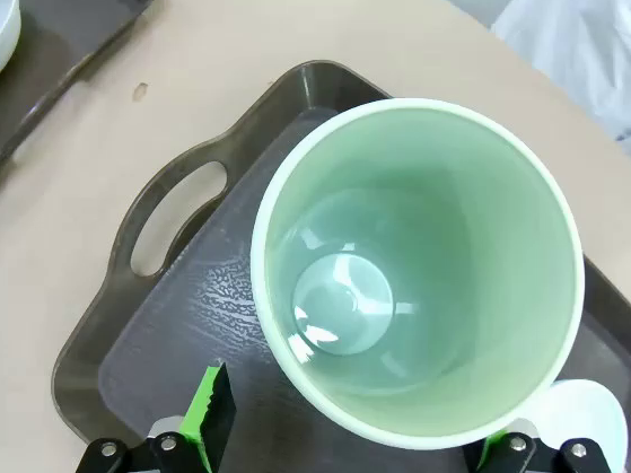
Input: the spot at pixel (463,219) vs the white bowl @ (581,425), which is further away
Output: the white bowl @ (581,425)
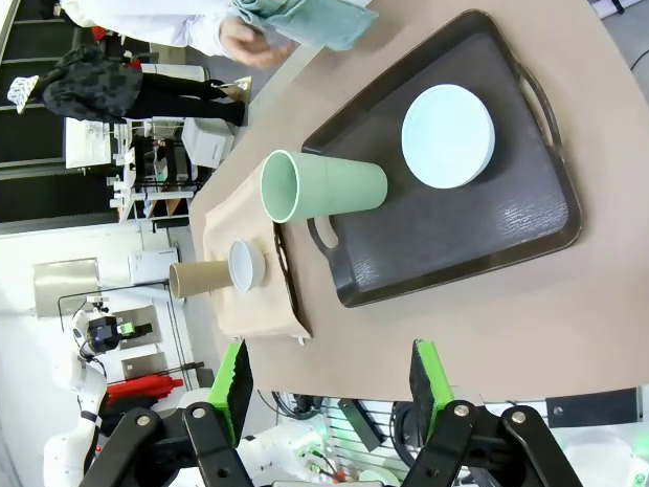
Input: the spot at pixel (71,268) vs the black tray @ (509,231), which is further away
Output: the spot at pixel (71,268)
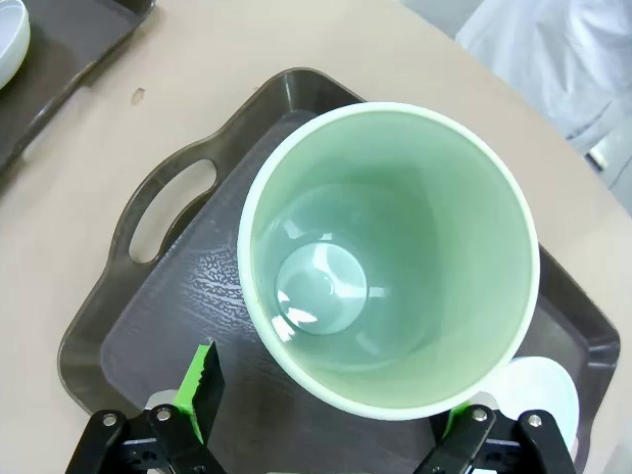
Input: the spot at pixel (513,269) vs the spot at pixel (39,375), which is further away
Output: the spot at pixel (39,375)
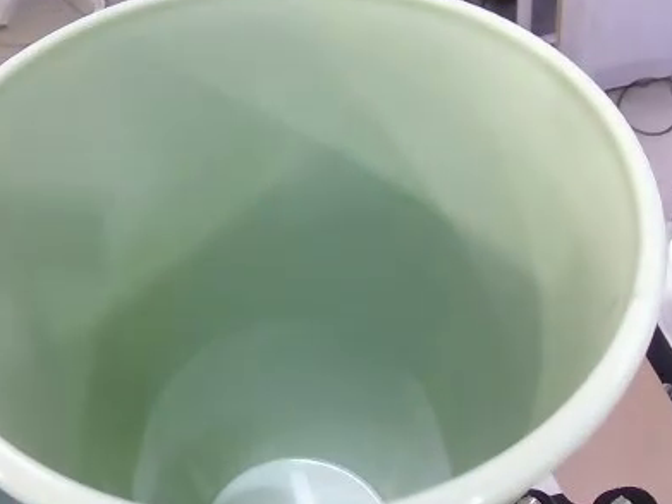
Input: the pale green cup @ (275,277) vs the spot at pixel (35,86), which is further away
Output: the pale green cup @ (275,277)
